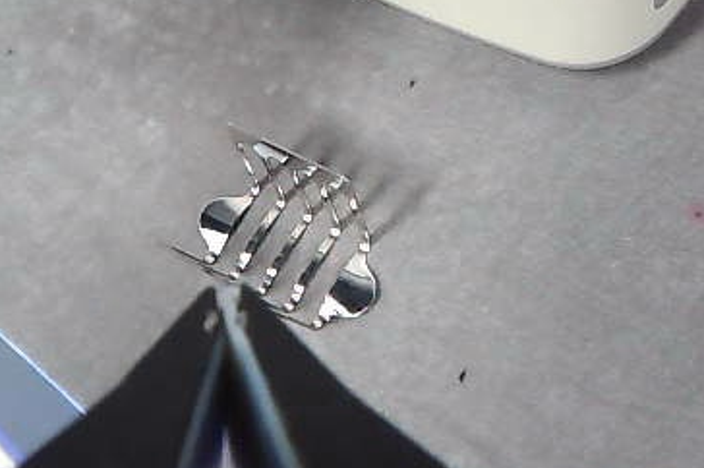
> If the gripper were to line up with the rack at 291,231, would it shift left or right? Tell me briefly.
That's right.
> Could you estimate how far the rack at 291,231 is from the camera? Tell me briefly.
Somewhere near 47.8cm.
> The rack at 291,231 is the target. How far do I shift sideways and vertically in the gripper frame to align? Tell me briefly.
It's 3.4cm right and 14.8cm down in the gripper's frame.
